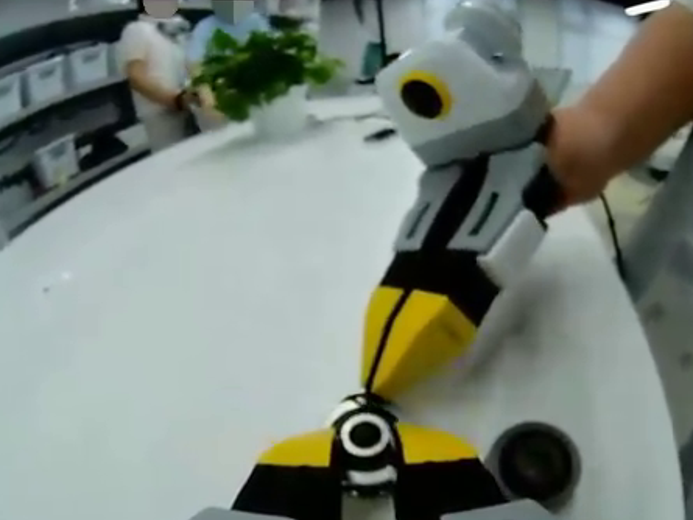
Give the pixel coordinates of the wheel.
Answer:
(365, 435)

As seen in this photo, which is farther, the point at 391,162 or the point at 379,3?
the point at 379,3

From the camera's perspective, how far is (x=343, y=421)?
0.12m

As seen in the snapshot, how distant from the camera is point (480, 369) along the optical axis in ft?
0.52

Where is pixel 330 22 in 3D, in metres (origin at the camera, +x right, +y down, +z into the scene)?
(-0.248, -3.361, 3.790)

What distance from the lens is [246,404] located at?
154 mm

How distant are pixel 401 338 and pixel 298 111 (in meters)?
0.75

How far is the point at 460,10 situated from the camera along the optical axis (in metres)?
0.12

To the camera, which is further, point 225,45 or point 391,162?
point 225,45

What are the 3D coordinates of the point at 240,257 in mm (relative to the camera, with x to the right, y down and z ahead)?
(-94, -3, 284)

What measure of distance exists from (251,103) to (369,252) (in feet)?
1.98

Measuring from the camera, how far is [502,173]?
137mm

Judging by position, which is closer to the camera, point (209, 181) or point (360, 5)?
point (209, 181)

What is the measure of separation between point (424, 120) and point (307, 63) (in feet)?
2.16

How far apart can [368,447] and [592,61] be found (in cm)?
535.7

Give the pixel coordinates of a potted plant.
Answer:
(259, 66)

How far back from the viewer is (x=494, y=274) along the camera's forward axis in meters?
0.12

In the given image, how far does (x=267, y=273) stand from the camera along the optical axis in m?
0.26

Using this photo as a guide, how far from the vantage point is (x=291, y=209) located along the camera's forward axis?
0.36 m
